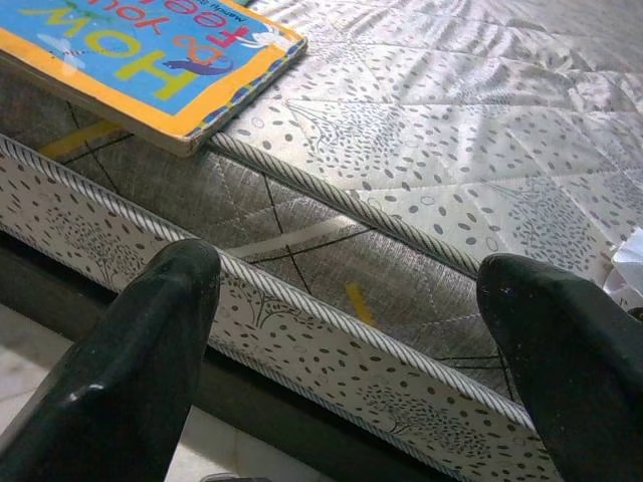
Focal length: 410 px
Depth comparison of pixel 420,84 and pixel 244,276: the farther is pixel 420,84.
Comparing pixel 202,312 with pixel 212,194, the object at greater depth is pixel 212,194.
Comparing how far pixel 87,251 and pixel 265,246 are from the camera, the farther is pixel 87,251.
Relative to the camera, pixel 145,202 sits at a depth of 10.5 in.
